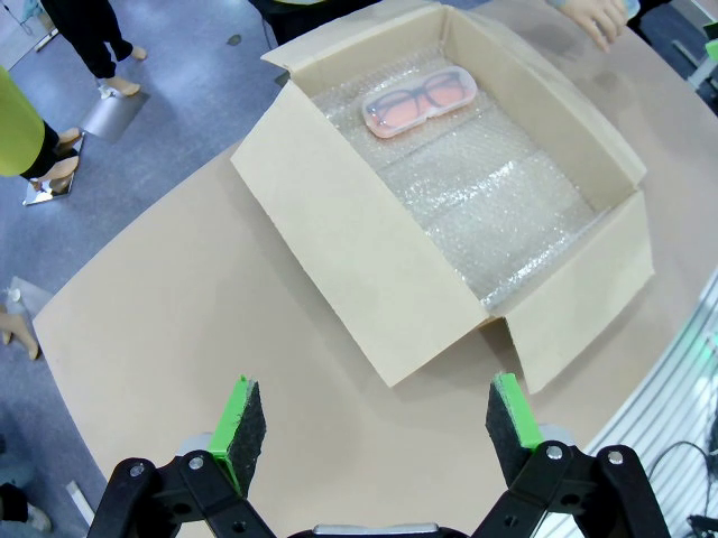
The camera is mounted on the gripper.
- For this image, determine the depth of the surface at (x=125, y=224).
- 144.5cm
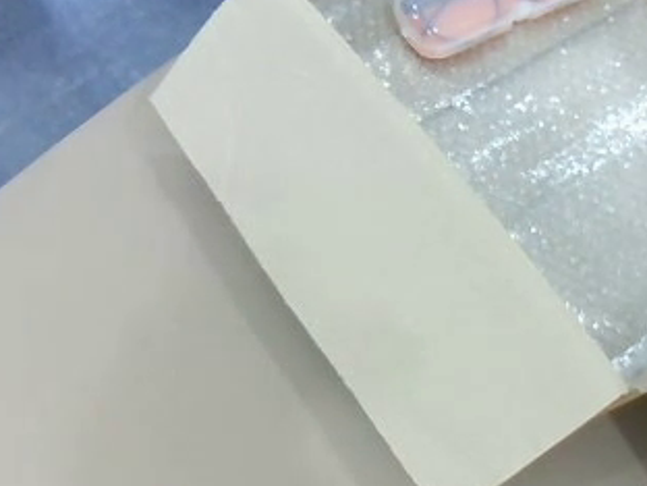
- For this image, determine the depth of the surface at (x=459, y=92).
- 51.1cm
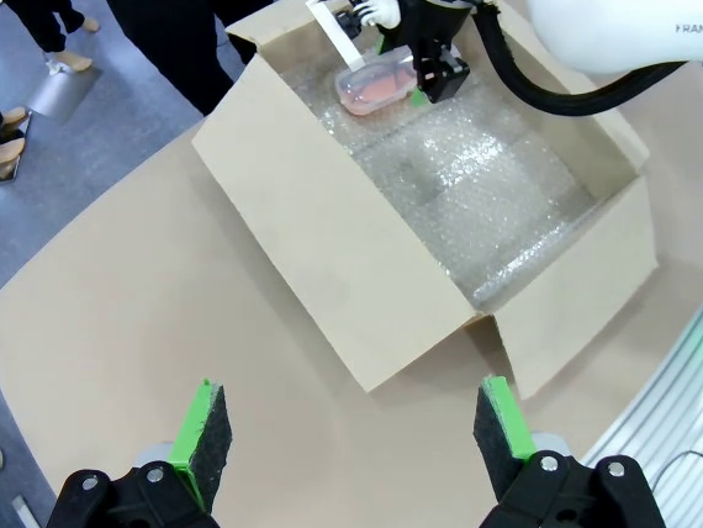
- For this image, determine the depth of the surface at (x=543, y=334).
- 38.5cm
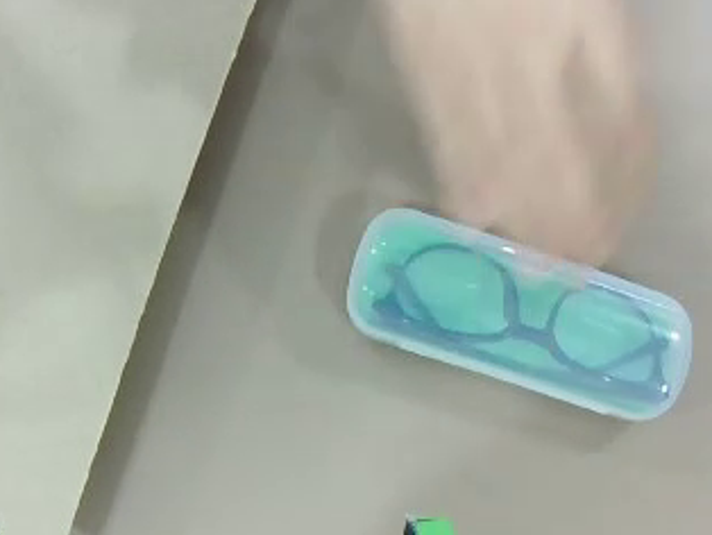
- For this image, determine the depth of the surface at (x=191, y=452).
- 36.6cm
